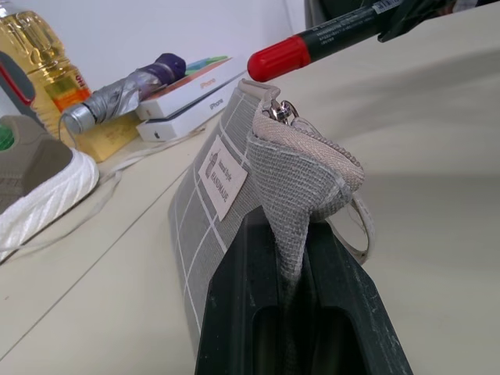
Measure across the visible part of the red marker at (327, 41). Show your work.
Physical span ~ 1.8 cm
Edges: (320, 25), (332, 52)
Span in pixels = sqrt((332 - 320)**2 + (52 - 25)**2) = 30 px
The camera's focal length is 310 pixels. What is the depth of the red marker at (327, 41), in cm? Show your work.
Depth = focal length * physical span / span in pixels = 310 * 1.8 / 30 = 18.6 cm
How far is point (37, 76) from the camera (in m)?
0.48
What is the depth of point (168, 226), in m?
0.26
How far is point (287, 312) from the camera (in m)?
0.07
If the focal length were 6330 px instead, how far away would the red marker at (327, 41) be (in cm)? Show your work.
Depth = focal length * physical span / span in pixels = 6330 * 1.8 / 30 = 379.8 cm
